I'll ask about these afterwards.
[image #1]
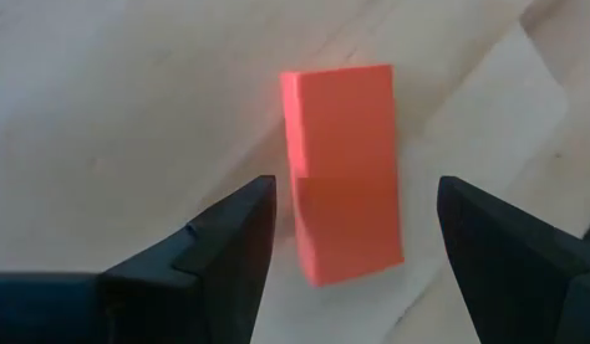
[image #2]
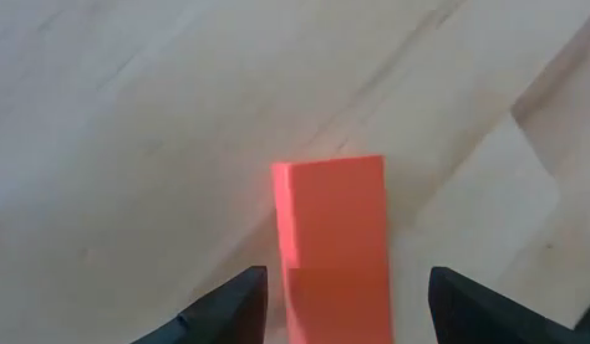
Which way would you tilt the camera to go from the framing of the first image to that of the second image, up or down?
Up.
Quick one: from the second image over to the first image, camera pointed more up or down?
Down.
